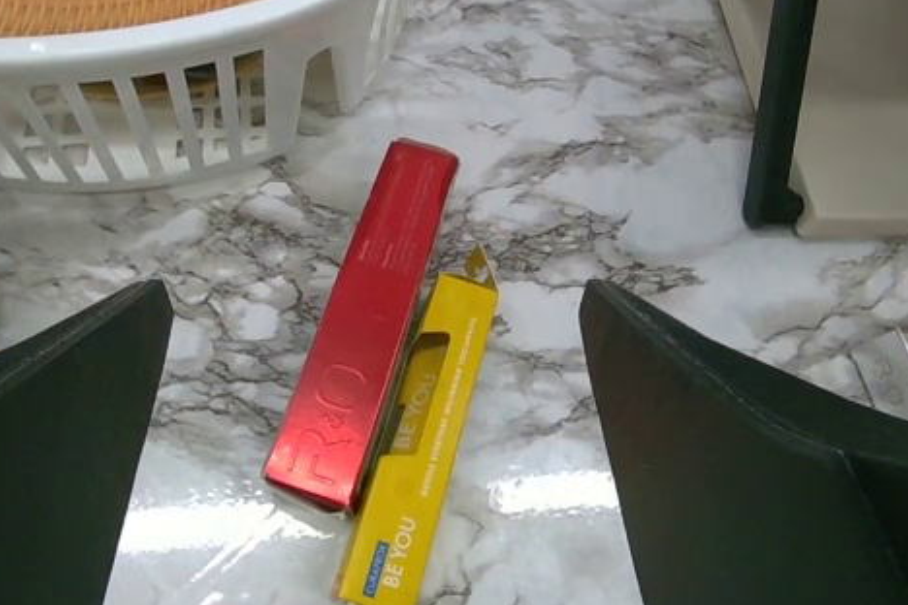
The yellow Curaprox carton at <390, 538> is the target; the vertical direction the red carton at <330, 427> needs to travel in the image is down.
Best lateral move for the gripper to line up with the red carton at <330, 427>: left.
